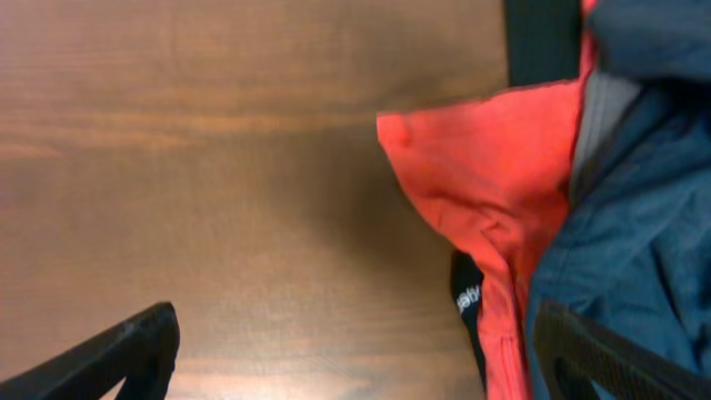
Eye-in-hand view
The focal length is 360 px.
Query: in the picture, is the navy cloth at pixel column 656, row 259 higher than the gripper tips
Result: Yes.
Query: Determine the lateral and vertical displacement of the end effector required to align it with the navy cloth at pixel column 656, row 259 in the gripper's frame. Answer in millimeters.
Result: 180 mm right / 50 mm down.
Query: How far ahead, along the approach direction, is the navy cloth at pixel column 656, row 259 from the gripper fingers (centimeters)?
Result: Approximately 10.8 cm.
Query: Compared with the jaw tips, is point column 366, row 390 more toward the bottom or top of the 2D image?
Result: Bottom.
